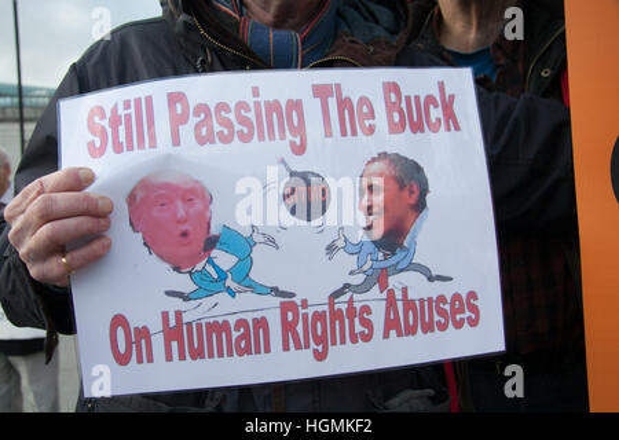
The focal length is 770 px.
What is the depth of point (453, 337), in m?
0.766
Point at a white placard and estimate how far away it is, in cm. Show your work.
Position in the image: (282, 226)
Edges: (72, 275), (489, 209)
Apparent size = √((489 − 72)² + (275 − 209)²) = 422 px
True size ≈ 41.0 cm
Distance = focal length × true size / apparent size = 770 × 41.0 / 422 = 74.8 cm
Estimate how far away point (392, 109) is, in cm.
76.6
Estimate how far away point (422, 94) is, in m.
0.774
